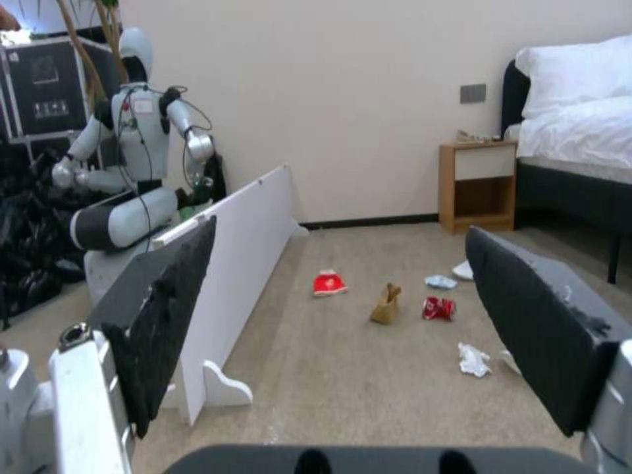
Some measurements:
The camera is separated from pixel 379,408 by 3.0 feet.
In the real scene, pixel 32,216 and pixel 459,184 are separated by 9.2 feet, point to point.
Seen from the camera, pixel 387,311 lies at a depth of 4.2 feet.
